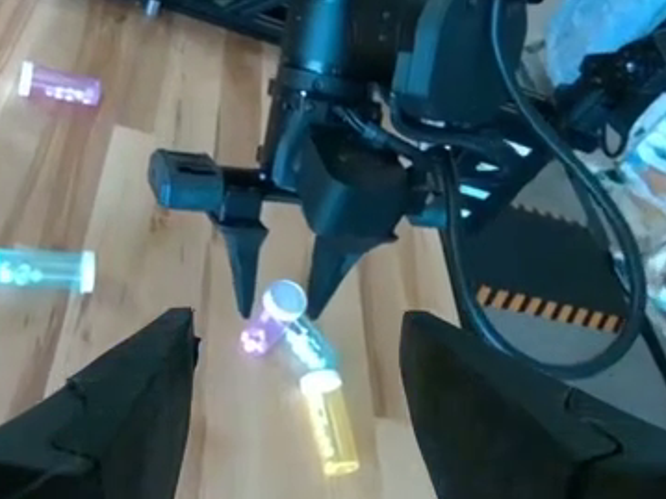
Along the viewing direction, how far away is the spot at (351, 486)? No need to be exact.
40 centimeters

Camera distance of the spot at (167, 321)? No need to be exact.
10 centimeters

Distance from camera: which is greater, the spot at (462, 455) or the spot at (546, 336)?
the spot at (546, 336)

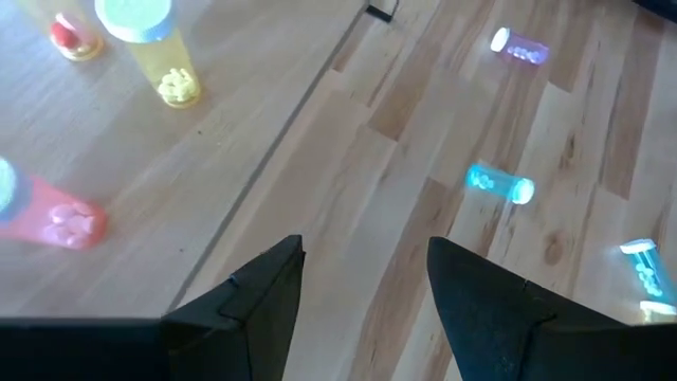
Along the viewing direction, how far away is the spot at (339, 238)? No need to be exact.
33 centimeters

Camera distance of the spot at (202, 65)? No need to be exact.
20 centimeters

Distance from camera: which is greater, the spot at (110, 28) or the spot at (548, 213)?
the spot at (548, 213)

